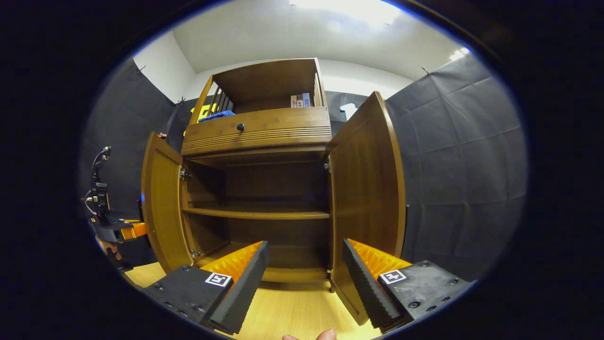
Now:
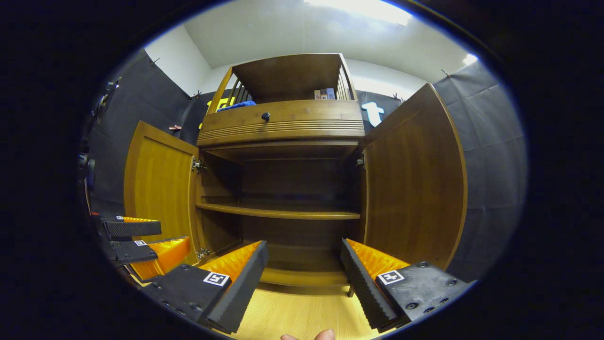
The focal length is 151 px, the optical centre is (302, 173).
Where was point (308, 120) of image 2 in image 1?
[279, 128]
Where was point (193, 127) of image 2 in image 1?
[177, 135]
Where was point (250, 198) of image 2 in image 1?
[234, 201]
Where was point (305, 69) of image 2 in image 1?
[282, 75]
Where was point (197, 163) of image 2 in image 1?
[182, 171]
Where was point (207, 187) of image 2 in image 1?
[193, 193]
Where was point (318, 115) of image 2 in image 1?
[288, 123]
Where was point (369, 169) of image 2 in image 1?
[334, 172]
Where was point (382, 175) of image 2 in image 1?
[342, 179]
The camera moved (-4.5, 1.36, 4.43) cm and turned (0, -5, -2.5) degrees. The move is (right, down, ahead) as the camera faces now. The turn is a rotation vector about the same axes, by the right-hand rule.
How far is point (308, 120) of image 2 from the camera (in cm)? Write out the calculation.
Same point in image 1: (279, 128)
Lens distortion: too large to triangulate
Estimated depth: about 41.9 cm
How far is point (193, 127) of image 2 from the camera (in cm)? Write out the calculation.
Same point in image 1: (177, 135)
Lens distortion: too large to triangulate
Estimated depth: about 92.6 cm
